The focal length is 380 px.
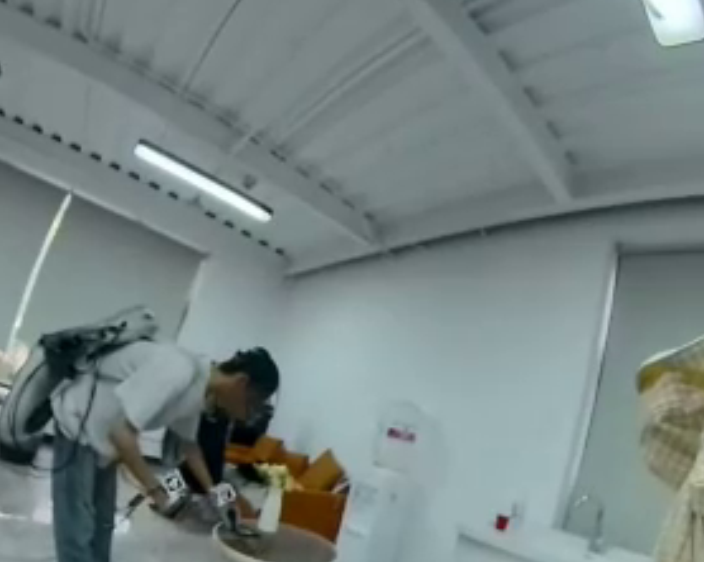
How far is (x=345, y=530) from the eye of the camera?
2.07 m

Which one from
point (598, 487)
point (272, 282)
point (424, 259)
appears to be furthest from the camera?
point (272, 282)

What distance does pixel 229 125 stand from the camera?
120.49 inches

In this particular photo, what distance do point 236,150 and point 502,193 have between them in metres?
1.94

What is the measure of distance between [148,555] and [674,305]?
3.37 metres

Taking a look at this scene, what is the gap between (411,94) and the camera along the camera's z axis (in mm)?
2268

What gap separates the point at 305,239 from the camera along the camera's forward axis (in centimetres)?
455.2

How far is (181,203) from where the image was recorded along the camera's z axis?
4.54m

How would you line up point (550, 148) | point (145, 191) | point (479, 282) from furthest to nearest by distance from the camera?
point (145, 191)
point (479, 282)
point (550, 148)

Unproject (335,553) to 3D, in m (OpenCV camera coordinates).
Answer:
(-0.139, 1.280, 1.548)

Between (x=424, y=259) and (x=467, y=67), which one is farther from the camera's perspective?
(x=424, y=259)

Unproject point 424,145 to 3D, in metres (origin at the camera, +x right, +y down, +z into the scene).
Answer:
(0.449, -0.918, 2.614)

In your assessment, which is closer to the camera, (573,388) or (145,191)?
(573,388)

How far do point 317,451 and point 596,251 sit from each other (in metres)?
2.72

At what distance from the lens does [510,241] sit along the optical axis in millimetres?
2655

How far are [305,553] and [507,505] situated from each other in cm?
110.2

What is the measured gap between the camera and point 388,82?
88.49 inches

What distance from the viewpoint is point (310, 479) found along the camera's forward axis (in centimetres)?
273.2

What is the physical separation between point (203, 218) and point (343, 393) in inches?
108.00

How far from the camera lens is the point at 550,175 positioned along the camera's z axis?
204.9cm

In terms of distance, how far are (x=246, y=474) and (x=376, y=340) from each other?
1615mm

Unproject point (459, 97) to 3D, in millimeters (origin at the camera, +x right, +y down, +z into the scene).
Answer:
(554, -1061, 2145)
